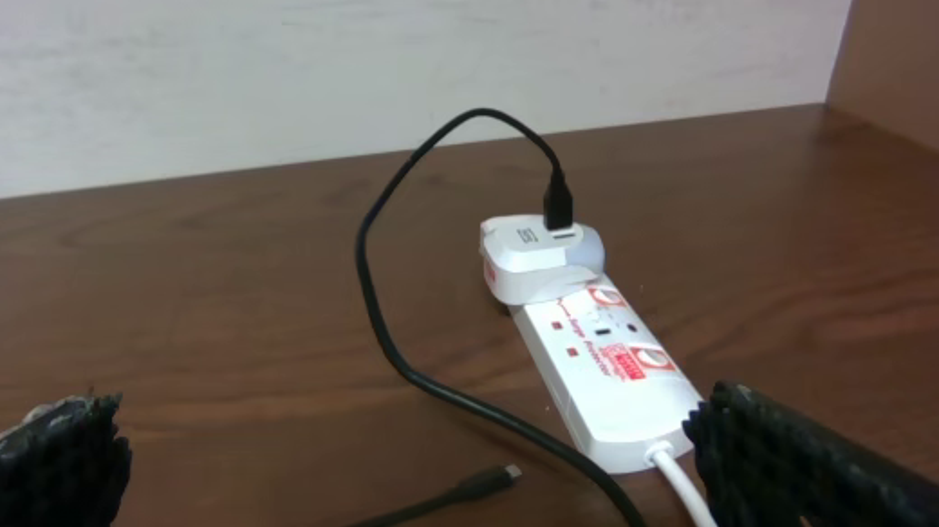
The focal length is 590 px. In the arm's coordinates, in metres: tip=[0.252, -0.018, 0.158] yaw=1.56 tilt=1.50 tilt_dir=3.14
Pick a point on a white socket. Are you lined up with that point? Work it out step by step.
White socket: at (613, 360)
Going straight down, the gripper lands: below the picture
Offset right in the picture ≈ 0.102 m
Offset up in the picture ≈ 0.168 m
Picture right, in the arm's axes = (cos(yaw), sin(yaw)) = (cos(1.56), sin(1.56)) = (0.011, 1.000)
Picture up, in the arm's axes = (-sin(yaw), cos(yaw)) = (-1.000, 0.011)
Move = offset right * picture right + offset up * picture up = 0.102 * (0.011, 1.000) + 0.168 * (-1.000, 0.011) = (-0.167, 0.104) m
Target = tip + move = (0.252, -0.018) + (-0.167, 0.104) = (0.085, 0.086) m
Distance to move = sqrt((-0.167)^2 + 0.104^2) = 0.197 m
Lined up (within 0.02 m)? 0.197 >= 0.02, so no
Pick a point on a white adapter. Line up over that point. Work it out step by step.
White adapter: at (531, 253)
Going straight down, the gripper lands: below the picture
Offset right in the picture ≈ 0.072 m
Offset up in the picture ≈ 0.228 m
Picture right, in the arm's axes = (cos(yaw), sin(yaw)) = (cos(1.56), sin(1.56)) = (0.011, 1.000)
Picture up, in the arm's axes = (-sin(yaw), cos(yaw)) = (-1.000, 0.011)
Move = offset right * picture right + offset up * picture up = 0.072 * (0.011, 1.000) + 0.228 * (-1.000, 0.011) = (-0.227, 0.075) m
Target = tip + move = (0.252, -0.018) + (-0.227, 0.075) = (0.025, 0.057) m
Distance to move = sqrt((-0.227)^2 + 0.075^2) = 0.239 m
Lined up to begin with (within 0.02 m)? 0.239 >= 0.02, so no
